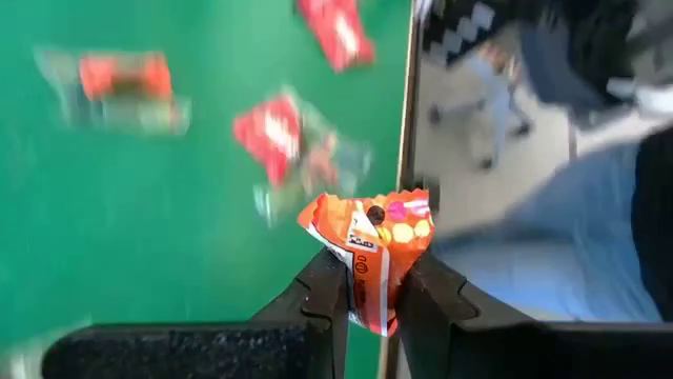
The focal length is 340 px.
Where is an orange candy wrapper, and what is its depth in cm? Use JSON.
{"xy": [374, 231], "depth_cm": 8.4}
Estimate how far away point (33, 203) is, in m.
0.29
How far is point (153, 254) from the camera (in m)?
0.32
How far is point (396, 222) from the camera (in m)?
0.09
